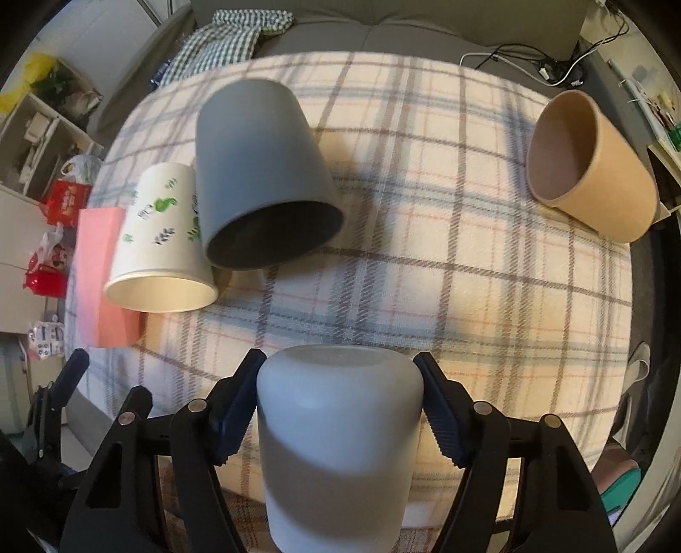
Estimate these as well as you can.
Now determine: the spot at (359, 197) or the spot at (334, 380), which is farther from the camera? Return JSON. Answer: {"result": "spot at (359, 197)"}
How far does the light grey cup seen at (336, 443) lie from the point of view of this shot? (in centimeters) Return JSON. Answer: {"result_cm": 7.1}
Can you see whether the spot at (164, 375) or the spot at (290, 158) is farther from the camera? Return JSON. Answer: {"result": "spot at (164, 375)"}
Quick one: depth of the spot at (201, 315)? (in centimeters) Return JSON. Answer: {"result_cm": 15.8}
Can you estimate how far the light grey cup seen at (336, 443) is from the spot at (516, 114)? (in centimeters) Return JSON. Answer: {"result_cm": 26.6}
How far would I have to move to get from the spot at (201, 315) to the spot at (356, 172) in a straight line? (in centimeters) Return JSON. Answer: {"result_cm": 14.0}
